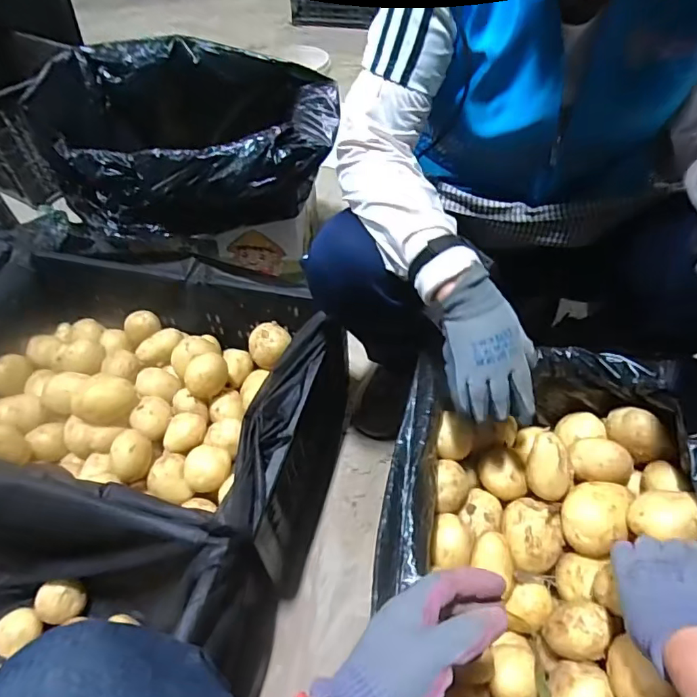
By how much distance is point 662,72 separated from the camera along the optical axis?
0.57 metres

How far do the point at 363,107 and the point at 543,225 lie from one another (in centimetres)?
29.2

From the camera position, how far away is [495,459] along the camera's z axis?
641 mm

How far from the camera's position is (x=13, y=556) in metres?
0.72

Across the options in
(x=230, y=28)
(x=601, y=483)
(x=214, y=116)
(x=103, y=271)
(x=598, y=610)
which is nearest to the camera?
(x=598, y=610)

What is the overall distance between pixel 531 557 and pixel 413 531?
0.18m

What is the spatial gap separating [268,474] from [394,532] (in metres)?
0.17

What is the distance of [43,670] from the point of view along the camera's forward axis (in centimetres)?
30.6

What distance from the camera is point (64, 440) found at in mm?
790

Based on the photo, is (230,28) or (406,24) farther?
(230,28)

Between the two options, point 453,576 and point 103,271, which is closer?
point 453,576

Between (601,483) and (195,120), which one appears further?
(195,120)

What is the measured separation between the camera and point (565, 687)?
0.51m

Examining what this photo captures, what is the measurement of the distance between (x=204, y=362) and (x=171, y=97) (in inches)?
23.83

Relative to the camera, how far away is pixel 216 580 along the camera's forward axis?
53.6 cm

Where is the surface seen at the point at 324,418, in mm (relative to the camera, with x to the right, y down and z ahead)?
(-38, 109, 793)

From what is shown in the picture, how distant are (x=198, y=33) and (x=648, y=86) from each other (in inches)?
79.45

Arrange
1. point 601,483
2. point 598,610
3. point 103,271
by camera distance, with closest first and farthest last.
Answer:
point 598,610 → point 601,483 → point 103,271

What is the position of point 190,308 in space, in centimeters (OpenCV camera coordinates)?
(-27.0, -6.8, 86.7)

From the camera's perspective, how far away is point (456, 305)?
0.53 metres

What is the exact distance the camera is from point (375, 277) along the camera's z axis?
0.59 meters

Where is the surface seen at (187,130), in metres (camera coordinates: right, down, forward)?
(-0.338, -0.456, 1.062)

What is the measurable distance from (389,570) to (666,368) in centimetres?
40.7
